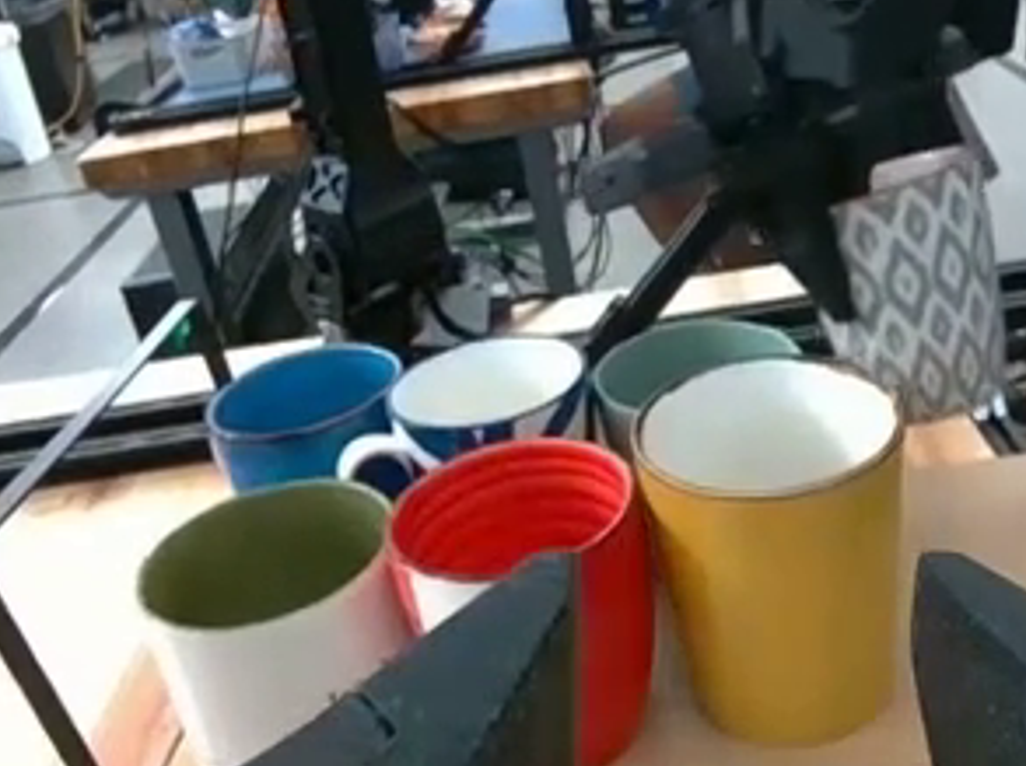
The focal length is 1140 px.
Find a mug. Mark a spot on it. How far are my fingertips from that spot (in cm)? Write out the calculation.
Where the fingertips would meet: at (763, 607), depth ≈ 11.0 cm
Mug: at (926, 278), depth ≈ 47.1 cm
Ahead = object depth - fingertip depth = 47.1 - 11.0 = 36.1 cm
Right of the fingertips ≈ 10.1 cm
Down from the fingertips ≈ -7.3 cm
Straight-line distance = sqrt(ahead^2 + right^2 + down^2) = sqrt(36.1^2 + 10.1^2 + (-7.3)^2) = 38.2 cm
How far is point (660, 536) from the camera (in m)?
0.39
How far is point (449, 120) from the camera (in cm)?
171.2
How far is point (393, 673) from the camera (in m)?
0.08
